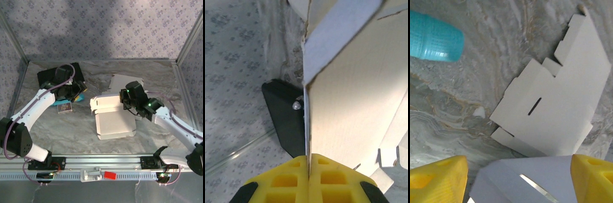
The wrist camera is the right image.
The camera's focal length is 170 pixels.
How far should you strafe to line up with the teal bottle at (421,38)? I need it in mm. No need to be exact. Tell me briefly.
92mm left to line up with the teal bottle at (421,38).
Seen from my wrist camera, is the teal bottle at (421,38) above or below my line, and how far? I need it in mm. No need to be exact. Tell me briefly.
Moving 59mm up aligns it.
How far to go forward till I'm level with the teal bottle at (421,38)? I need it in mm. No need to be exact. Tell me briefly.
Looks like 97mm.
